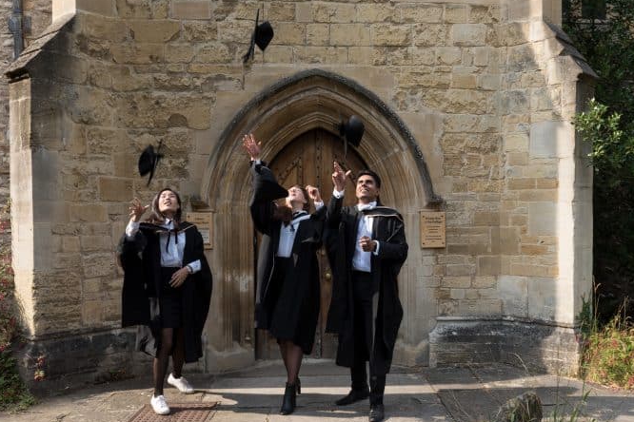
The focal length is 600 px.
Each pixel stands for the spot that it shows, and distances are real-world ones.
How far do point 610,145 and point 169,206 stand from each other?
14.8ft

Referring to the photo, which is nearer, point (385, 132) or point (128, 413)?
point (128, 413)

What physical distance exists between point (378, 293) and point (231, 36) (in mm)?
3350

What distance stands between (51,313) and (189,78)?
109 inches

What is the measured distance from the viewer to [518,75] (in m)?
6.54

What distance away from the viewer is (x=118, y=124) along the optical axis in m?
6.39

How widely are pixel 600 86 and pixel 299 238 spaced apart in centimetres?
490

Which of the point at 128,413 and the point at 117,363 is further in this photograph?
the point at 117,363

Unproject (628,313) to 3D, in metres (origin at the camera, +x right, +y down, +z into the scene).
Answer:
(4.19, 1.37, 8.12)

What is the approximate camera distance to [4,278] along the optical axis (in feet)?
19.7

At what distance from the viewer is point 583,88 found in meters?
6.17

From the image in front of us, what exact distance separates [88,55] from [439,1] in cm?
380

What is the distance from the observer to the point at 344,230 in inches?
196

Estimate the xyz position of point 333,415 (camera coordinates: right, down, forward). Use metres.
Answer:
(0.13, 1.66, 4.90)

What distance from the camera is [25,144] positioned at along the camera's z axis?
5.69 metres

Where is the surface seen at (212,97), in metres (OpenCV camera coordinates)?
(-1.13, -1.23, 6.48)

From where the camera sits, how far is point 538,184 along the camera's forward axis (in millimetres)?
6418

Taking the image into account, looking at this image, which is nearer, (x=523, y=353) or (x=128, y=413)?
(x=128, y=413)

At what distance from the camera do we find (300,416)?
4897 millimetres

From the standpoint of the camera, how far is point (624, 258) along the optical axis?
783 cm

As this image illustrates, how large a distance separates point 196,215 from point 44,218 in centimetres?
147
